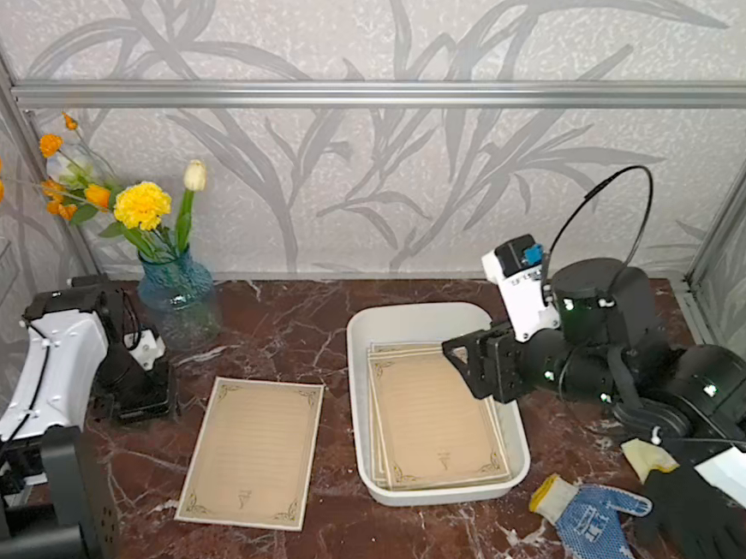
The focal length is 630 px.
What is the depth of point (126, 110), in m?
1.000
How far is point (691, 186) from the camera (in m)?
1.121
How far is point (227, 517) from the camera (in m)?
0.918
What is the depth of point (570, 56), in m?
0.941
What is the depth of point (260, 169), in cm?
109.5
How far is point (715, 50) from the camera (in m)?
0.934
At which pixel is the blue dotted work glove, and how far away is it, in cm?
(589, 520), 91.6 cm
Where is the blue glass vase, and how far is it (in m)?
(180, 298), 1.045 m
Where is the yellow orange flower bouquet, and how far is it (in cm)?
(75, 184), 102.0 cm
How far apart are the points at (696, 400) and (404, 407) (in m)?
0.628
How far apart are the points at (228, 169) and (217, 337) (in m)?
0.297
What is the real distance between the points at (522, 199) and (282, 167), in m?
0.436
